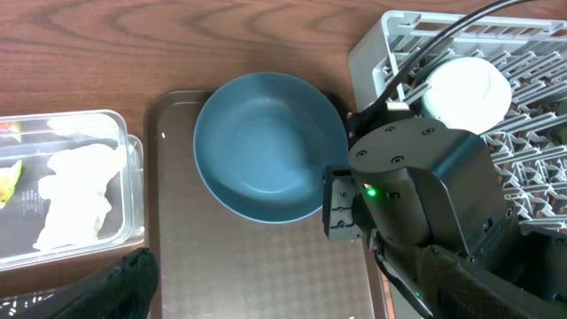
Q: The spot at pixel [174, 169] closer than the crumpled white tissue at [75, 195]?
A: no
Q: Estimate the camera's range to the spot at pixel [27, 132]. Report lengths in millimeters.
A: Looking through the camera, the spot at pixel [27, 132] is about 321 mm away.
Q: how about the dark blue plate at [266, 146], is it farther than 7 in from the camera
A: yes
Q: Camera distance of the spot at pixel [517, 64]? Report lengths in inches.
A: From the viewpoint of this photo, the spot at pixel [517, 64] is 20.4 in away.
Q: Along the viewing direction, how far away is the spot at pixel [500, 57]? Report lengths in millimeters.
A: Looking through the camera, the spot at pixel [500, 57] is about 516 mm away.
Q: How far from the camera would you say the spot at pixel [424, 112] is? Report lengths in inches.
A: The camera is separated from the spot at pixel [424, 112] by 17.1 in.
